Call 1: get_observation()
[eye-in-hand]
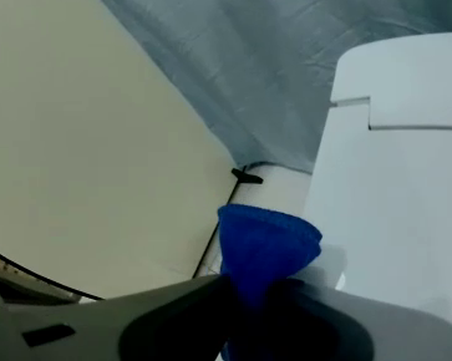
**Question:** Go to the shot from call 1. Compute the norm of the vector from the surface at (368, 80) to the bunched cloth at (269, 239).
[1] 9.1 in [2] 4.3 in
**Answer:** 1

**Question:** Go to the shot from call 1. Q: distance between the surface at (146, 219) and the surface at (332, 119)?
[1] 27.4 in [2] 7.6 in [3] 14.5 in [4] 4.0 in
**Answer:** 1

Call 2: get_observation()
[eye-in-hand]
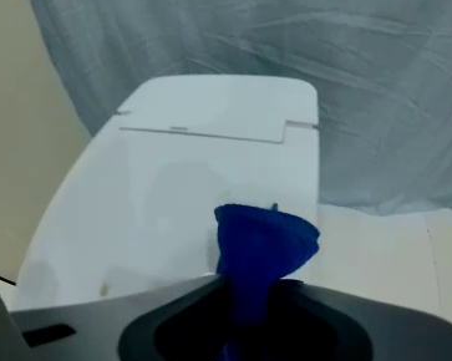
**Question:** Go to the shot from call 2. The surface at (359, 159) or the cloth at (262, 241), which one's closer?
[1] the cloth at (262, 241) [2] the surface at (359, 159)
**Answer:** 1

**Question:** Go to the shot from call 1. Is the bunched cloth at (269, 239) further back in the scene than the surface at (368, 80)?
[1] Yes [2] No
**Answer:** 2

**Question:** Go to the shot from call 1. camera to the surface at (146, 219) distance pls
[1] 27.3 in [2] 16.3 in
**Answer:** 1

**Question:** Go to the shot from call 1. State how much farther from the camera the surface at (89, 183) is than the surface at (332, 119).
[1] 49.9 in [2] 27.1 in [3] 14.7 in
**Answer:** 3

